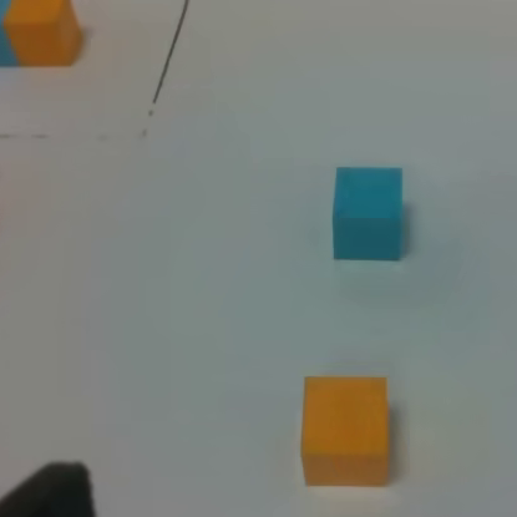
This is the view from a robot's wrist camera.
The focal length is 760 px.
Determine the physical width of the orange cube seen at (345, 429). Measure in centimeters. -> 3.7 cm
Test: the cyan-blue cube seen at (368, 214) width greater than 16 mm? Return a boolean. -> true
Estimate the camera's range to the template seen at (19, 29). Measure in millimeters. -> 482 mm
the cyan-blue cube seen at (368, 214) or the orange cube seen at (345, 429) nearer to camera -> the orange cube
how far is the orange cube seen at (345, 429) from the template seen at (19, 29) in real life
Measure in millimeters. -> 344 mm
